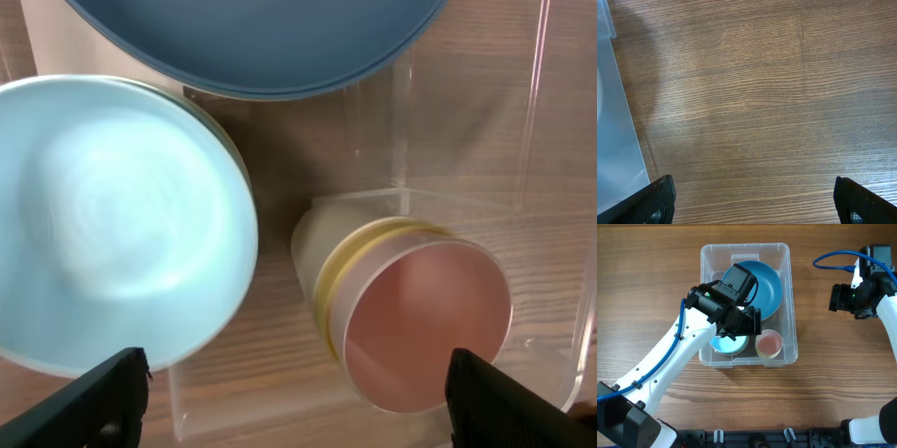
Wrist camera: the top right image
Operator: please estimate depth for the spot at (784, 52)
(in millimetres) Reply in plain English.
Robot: The spot at (784, 52) has a depth from the camera of 238 mm.
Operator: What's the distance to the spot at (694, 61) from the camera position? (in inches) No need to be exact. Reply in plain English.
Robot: From where the picture was taken, the spot at (694, 61) is about 10 in away.
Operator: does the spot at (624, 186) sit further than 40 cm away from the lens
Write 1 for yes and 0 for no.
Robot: 0
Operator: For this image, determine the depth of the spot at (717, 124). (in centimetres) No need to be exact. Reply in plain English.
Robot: Along the camera's viewing axis, the spot at (717, 124) is 26 cm out.
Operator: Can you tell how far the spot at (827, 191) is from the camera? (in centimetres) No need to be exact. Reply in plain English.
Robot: From the viewpoint of this photo, the spot at (827, 191) is 26 cm away.
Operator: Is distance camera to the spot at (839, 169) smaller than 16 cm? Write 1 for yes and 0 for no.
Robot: 0
